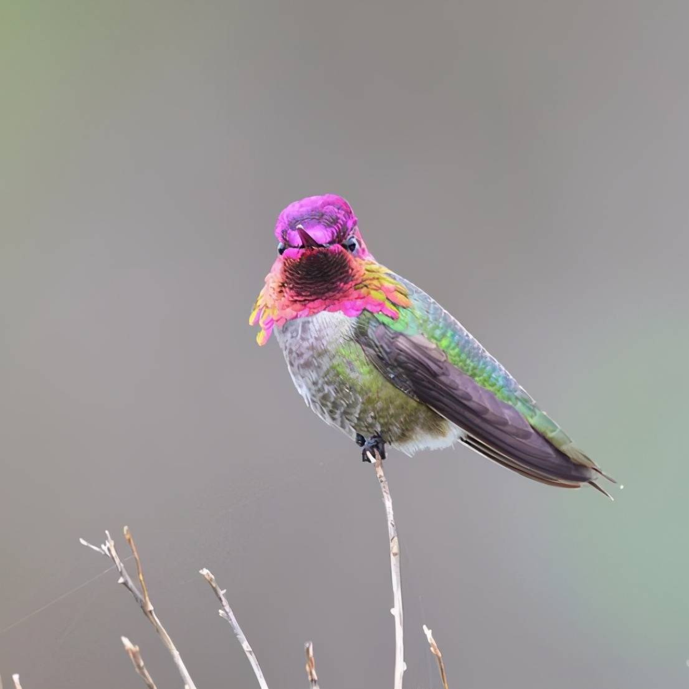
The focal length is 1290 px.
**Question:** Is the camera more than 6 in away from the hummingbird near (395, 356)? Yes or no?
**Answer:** Yes.

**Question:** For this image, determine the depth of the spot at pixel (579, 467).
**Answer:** Around 8.9 in.

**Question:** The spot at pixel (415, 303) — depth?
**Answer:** Around 9.2 in.

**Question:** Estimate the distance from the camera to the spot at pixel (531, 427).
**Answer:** Around 9.1 in.

